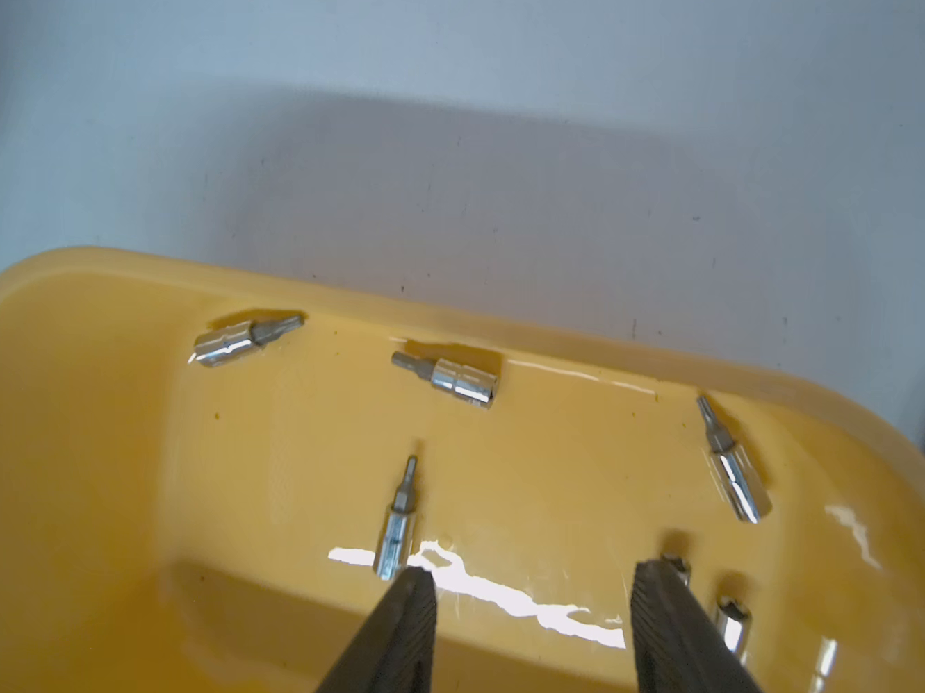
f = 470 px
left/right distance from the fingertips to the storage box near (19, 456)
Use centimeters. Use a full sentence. The lateral move that lines the hand up with the storage box near (19, 456) is 14.6 cm left.
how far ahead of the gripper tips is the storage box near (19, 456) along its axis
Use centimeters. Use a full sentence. Along the gripper's pointing direction, the storage box near (19, 456) lies ahead of the fingertips by 4.4 cm.
